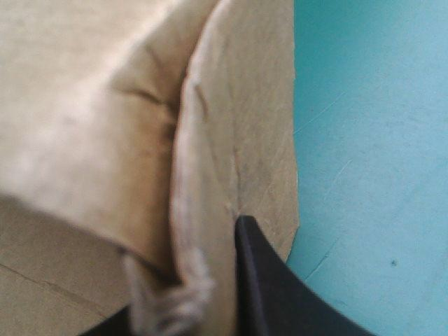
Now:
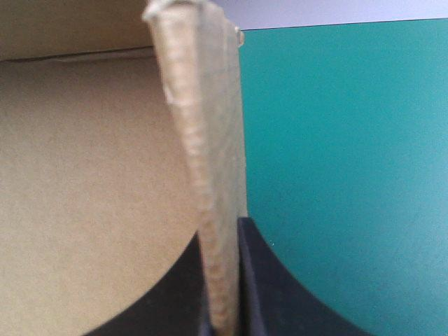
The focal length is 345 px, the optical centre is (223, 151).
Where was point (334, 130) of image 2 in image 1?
out of view
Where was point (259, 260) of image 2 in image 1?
on the gripper
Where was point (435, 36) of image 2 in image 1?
out of view
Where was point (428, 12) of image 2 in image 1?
out of view
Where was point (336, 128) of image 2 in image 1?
out of view
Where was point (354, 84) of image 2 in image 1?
out of view
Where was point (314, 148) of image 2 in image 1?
out of view
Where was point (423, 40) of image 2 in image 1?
out of view
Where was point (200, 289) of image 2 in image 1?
on the gripper
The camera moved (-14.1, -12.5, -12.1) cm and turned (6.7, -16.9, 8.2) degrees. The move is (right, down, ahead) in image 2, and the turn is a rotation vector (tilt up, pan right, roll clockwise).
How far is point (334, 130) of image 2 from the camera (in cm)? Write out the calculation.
In image 1: out of view, so can't triangulate
Estimated depth ≈ 49.3 cm
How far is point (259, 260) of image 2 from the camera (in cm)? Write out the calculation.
In image 1: it moves with the camera, so can't triangulate
Estimated depth ≈ 8.9 cm
